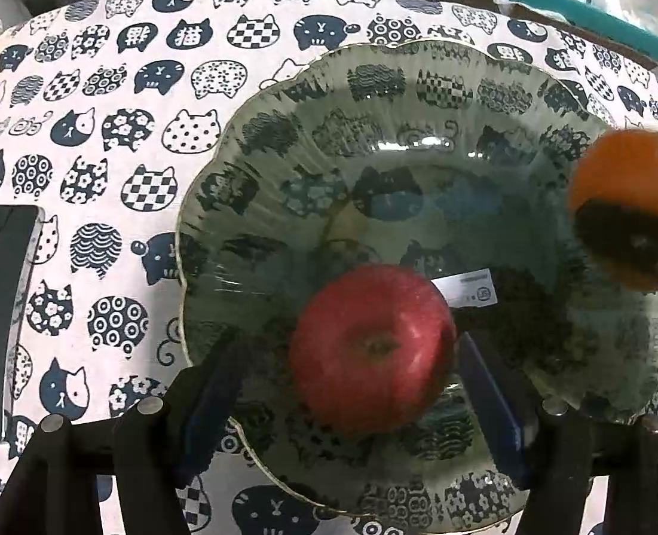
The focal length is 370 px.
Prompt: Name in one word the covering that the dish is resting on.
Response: Tablecloth

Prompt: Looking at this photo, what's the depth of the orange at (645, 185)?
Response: About 76 mm.

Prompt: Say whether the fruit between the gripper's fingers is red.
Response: Yes, it's red

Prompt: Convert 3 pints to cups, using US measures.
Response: 6 cups

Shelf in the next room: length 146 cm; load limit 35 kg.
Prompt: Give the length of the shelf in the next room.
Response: The shelf in the next room is 146 cm long.

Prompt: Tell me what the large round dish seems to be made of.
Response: Tinted glass

